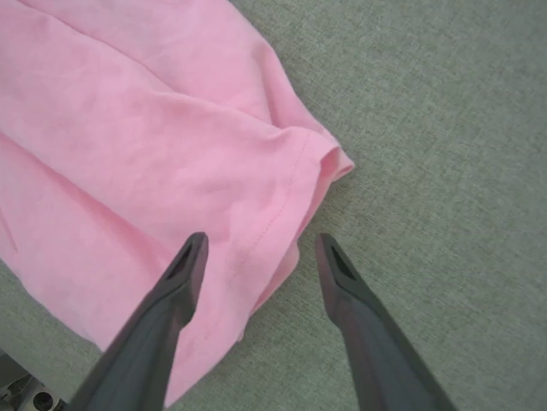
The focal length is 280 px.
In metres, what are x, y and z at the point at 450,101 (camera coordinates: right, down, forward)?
(0.097, -0.057, 0.156)

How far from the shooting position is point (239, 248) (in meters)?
0.13

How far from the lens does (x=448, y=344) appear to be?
0.14 metres

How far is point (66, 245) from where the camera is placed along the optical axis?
0.450 ft

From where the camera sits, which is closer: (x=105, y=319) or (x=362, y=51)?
(x=105, y=319)

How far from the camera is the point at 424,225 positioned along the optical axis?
148mm

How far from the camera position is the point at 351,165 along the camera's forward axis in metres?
0.14

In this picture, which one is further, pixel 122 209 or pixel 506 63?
pixel 506 63

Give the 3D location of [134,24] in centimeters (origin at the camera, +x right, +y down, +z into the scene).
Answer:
(-7.4, -9.7, 14.4)

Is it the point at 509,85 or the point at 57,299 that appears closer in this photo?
the point at 57,299

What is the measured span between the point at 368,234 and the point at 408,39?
0.369 ft

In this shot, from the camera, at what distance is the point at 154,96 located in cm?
13.1

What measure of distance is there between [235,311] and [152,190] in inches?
2.69

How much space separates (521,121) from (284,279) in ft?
0.52

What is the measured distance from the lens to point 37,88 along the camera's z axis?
0.14m

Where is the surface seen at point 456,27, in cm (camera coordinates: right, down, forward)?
(10.6, -10.4, 16.2)

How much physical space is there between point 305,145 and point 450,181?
0.282 feet

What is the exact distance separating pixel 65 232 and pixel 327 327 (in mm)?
142

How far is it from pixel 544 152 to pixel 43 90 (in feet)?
0.90

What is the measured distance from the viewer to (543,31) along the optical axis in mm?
169

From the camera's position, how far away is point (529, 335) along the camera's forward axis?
148 mm
